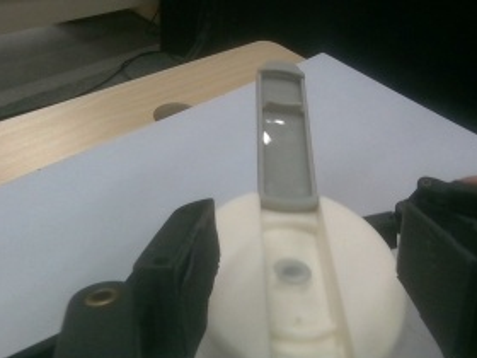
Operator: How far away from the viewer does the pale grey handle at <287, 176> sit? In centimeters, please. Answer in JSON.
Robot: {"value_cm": 15.8}
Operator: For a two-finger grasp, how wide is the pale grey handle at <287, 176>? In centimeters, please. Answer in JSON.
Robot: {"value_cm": 2.4}
